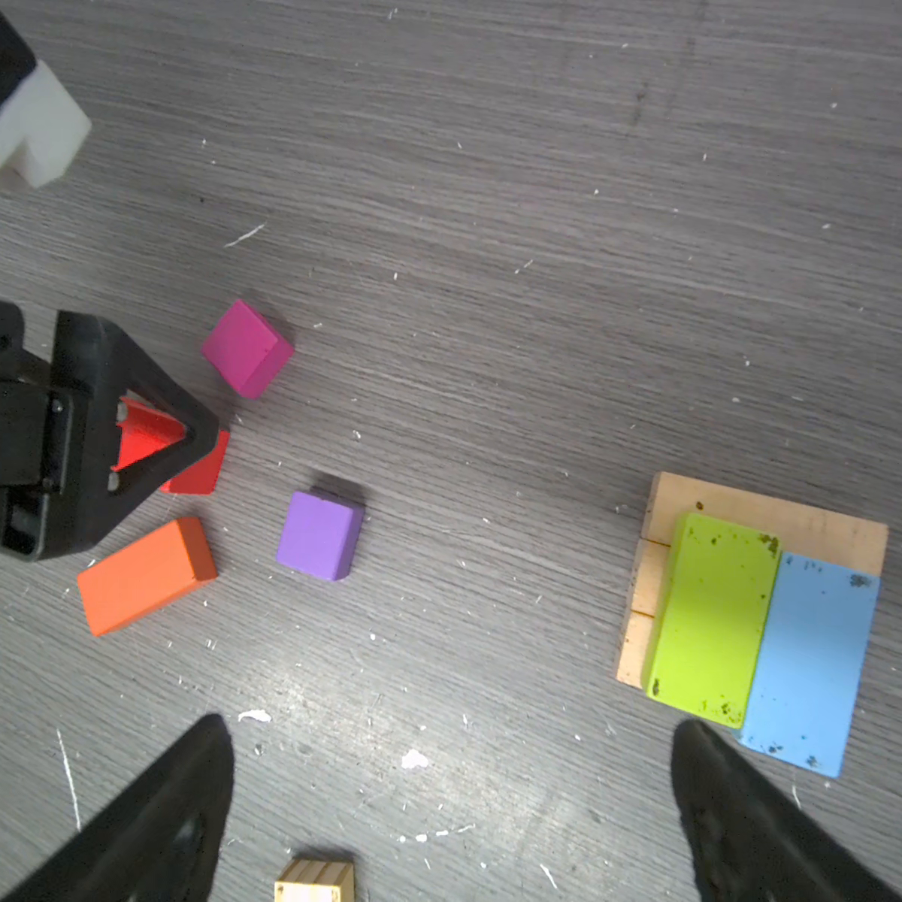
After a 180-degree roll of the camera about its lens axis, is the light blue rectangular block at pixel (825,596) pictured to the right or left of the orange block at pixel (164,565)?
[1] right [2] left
2
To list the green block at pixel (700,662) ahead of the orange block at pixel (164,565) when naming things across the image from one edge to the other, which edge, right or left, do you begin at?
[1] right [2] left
1
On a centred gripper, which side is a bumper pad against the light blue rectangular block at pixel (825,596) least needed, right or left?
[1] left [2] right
1
